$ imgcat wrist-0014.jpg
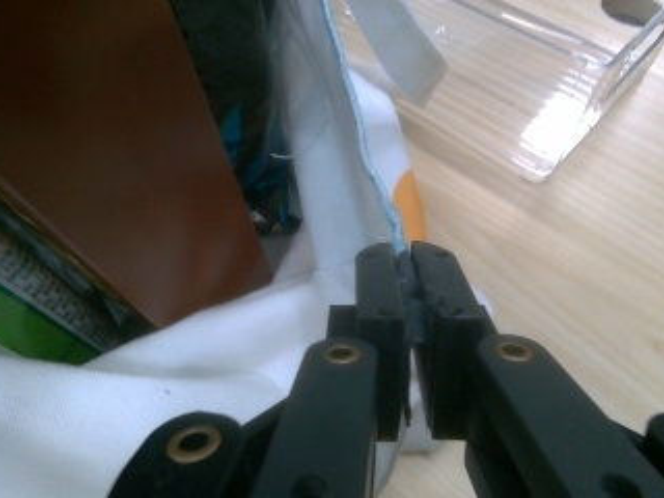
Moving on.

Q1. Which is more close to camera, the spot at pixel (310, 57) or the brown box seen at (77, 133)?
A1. The brown box seen at (77, 133)

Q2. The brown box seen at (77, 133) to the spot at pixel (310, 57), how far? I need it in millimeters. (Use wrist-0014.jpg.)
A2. Around 91 millimeters

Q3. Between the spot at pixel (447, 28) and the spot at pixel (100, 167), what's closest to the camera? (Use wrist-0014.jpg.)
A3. The spot at pixel (100, 167)

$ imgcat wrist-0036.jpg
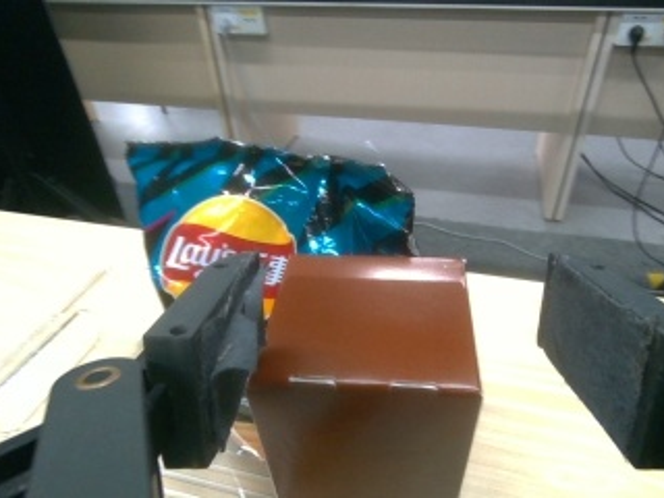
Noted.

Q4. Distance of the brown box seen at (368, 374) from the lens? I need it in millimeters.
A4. Around 99 millimeters

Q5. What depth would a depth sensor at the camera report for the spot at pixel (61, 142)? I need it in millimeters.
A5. Around 1334 millimeters

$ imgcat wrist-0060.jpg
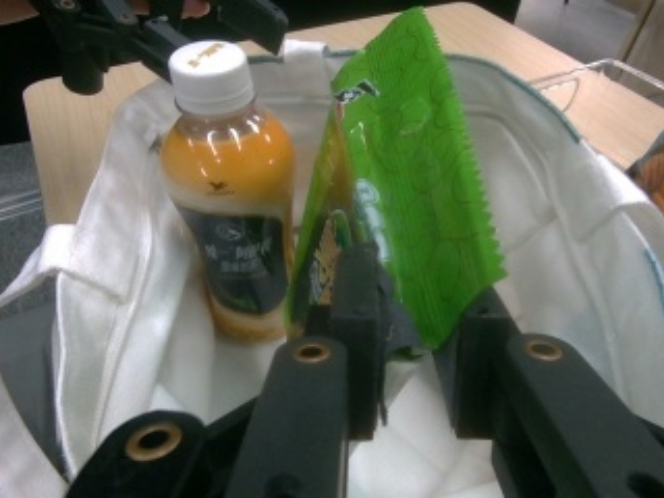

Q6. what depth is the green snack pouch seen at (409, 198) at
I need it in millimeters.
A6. Around 102 millimeters

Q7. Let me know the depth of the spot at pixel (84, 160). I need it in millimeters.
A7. Around 404 millimeters

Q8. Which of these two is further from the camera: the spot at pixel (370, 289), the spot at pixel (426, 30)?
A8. The spot at pixel (426, 30)

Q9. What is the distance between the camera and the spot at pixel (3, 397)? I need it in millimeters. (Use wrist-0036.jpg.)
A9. Around 272 millimeters

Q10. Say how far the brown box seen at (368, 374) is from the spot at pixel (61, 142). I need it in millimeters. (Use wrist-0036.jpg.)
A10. Around 1498 millimeters

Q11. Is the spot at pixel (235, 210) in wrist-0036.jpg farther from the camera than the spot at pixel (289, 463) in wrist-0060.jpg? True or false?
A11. True

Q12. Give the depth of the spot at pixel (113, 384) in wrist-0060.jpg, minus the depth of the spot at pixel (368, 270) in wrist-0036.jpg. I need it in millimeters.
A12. 48 millimeters

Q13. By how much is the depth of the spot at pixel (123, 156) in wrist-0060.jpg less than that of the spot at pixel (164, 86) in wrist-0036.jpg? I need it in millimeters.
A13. 1398 millimeters

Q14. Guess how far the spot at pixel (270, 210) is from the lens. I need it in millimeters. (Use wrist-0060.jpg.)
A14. Around 209 millimeters

